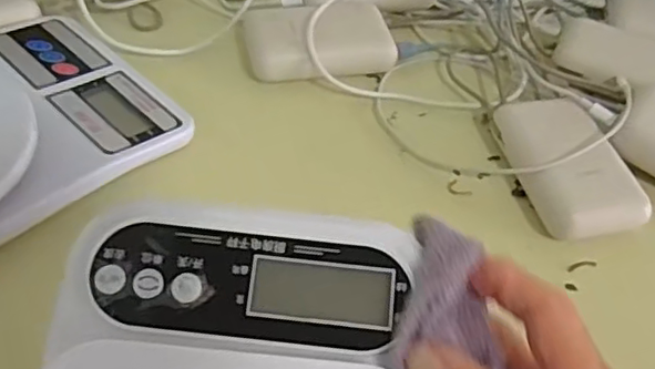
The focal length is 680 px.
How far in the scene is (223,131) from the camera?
1.431 ft

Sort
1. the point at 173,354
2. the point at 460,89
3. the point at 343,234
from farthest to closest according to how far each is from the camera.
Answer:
the point at 460,89, the point at 343,234, the point at 173,354

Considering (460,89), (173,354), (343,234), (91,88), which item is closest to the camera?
(173,354)

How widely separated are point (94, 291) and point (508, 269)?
155 mm

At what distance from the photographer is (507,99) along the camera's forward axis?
0.47 meters

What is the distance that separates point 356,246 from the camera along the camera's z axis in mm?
262

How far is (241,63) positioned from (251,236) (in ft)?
0.80

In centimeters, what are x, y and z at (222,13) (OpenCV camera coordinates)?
(-8.2, -13.2, 52.1)

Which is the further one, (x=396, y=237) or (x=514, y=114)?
(x=514, y=114)

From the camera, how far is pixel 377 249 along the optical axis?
261 millimetres

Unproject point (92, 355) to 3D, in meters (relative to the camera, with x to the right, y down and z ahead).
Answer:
(-0.081, 0.059, 0.233)

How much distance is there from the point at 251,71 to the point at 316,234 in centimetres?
23.7

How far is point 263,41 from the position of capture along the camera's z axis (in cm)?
47.2

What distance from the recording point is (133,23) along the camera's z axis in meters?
0.51

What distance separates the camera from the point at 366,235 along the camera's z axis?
267mm

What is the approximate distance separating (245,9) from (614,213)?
29.8 cm

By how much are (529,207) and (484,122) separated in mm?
75

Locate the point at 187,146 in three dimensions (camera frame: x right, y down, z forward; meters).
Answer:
(-0.088, -0.024, 0.424)

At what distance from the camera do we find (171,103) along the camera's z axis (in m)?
0.43

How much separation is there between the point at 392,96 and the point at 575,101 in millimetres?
120

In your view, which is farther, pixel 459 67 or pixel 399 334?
pixel 459 67

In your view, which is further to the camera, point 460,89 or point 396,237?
point 460,89

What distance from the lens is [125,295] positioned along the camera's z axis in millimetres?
251
